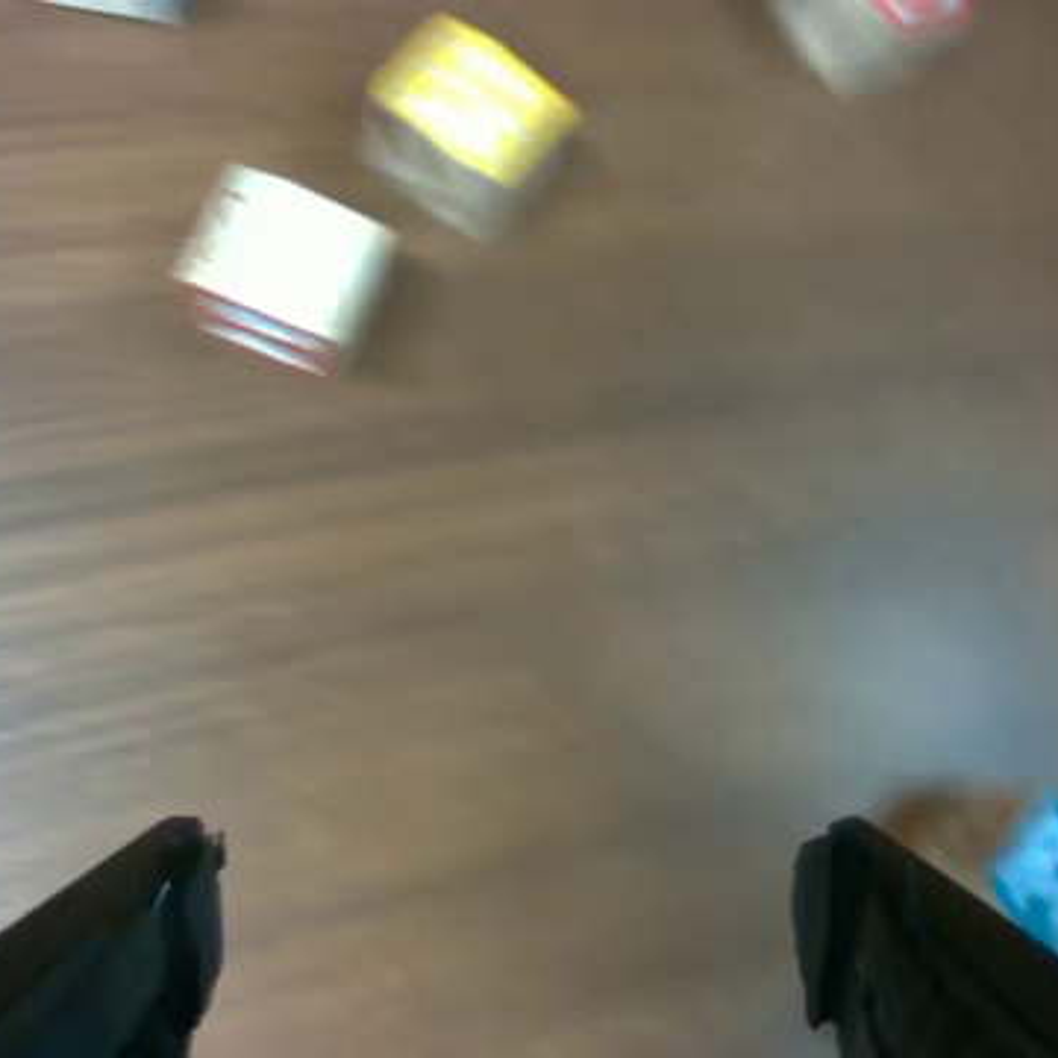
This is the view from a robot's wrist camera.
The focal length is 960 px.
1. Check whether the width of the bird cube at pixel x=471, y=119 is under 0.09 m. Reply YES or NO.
YES
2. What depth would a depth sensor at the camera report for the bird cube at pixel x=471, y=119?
It's 0.221 m away.
